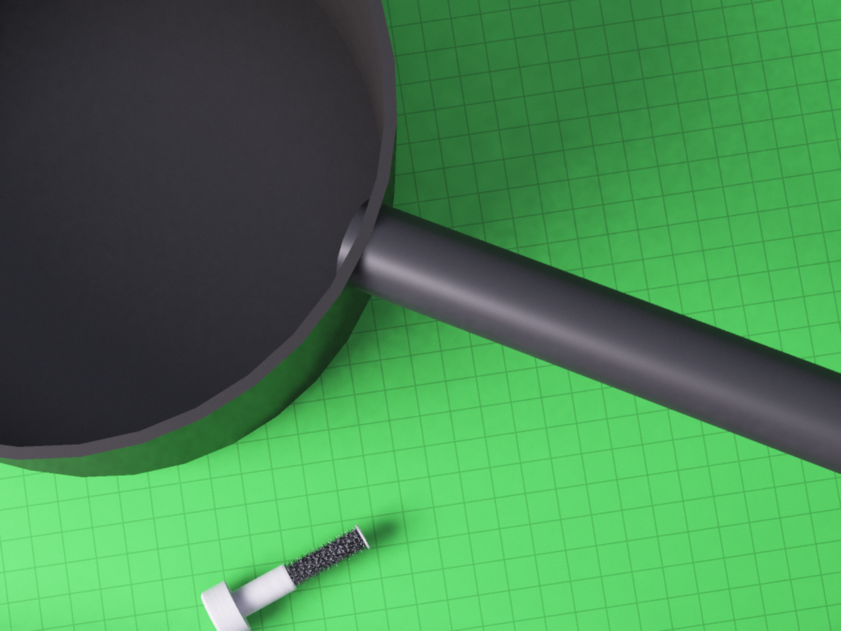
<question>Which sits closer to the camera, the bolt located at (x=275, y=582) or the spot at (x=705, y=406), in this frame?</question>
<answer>spot at (x=705, y=406)</answer>
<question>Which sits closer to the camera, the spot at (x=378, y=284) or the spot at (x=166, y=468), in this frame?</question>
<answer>spot at (x=378, y=284)</answer>
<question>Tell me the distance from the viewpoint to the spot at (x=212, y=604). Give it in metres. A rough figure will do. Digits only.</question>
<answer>0.60</answer>
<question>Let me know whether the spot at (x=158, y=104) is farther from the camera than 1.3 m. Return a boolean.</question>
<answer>false</answer>
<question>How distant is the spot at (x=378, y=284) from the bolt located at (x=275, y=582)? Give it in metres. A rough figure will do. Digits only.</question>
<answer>0.11</answer>
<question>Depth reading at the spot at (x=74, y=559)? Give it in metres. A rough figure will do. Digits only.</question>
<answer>0.62</answer>
